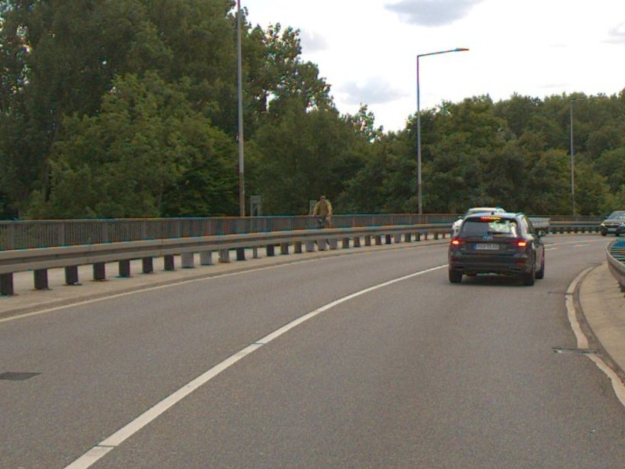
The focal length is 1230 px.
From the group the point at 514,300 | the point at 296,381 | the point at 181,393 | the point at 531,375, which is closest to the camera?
the point at 181,393

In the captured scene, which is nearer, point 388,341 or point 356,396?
point 356,396

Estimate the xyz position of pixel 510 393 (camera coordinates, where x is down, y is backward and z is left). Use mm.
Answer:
(1280, -10319, -1671)

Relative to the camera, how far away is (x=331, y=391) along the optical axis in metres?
10.3

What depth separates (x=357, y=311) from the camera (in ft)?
59.5

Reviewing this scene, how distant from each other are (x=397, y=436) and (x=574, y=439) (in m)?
1.25

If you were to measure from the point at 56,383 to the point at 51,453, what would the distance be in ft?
10.1

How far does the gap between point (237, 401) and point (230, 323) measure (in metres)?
6.24

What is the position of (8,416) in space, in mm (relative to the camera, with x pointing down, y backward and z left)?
(1221, -8886, 2136)

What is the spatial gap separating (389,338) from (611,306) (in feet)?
18.0

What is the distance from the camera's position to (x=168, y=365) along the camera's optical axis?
1175cm

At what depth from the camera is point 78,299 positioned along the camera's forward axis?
62.3 feet

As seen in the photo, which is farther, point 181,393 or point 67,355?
point 67,355

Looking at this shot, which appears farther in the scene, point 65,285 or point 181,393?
point 65,285

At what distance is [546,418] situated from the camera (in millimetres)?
9247

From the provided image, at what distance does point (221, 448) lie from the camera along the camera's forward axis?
7845 millimetres

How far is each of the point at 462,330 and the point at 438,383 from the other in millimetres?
4649

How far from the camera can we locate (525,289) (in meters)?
24.1

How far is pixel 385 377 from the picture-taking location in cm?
1119

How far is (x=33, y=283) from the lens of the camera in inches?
865

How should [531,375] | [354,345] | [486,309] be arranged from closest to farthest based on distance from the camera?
1. [531,375]
2. [354,345]
3. [486,309]

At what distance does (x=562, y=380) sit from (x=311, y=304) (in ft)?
25.9

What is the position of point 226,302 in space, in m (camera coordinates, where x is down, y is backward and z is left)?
(1.00, -19.38, 1.33)
